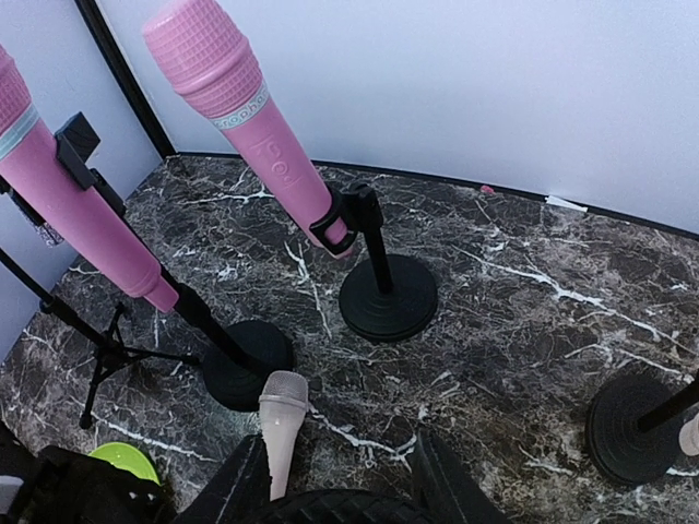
The z-distance from the camera to point (454,276) is seventeen inches.
The z-distance from the camera to point (128,361) is seventeen inches.
The distance from the camera to point (510,197) comes out to nineteen inches.
Looking through the camera, point (459,301) is about sixteen inches away.
The direct distance between point (510,197) and point (212,292) works out to seventeen inches.
